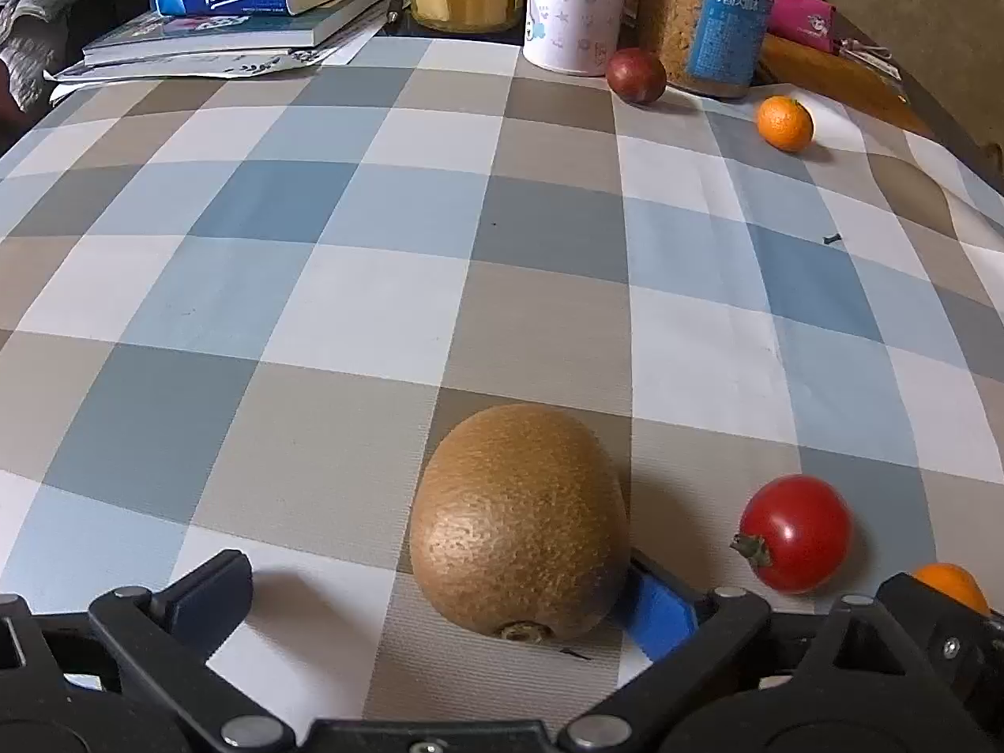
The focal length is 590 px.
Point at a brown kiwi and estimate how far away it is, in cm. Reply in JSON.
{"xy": [518, 513], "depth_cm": 11.8}
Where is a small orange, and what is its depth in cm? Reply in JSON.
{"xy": [786, 124], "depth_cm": 27.3}
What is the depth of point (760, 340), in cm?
20.1
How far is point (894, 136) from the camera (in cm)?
30.2
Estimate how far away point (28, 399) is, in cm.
19.0
